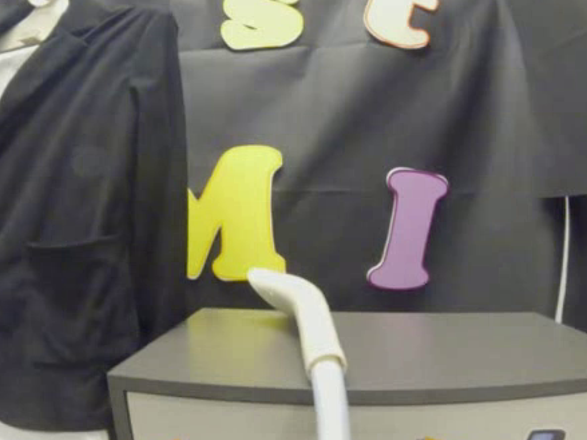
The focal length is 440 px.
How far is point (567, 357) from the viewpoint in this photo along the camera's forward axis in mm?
358

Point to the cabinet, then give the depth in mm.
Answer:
(377, 380), 324 mm

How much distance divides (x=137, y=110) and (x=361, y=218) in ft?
1.888

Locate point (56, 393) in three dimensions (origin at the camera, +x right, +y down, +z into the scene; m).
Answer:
(-0.258, 0.201, 0.385)

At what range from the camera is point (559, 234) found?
2.880ft

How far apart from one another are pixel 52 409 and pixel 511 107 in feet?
3.592

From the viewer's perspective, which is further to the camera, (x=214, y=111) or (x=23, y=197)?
(x=214, y=111)

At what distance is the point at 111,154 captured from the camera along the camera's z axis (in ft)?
1.448

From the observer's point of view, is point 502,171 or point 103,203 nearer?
point 103,203

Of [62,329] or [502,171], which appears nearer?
[62,329]

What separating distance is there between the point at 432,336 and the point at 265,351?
0.196m

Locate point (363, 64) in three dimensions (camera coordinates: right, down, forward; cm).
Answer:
(14.9, -40.2, 91.7)

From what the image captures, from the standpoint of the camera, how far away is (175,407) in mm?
319

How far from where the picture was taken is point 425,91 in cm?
93.3

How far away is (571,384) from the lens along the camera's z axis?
294 millimetres

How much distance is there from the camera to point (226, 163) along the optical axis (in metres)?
0.882

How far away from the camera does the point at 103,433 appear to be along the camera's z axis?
1.265 feet

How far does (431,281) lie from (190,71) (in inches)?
30.33
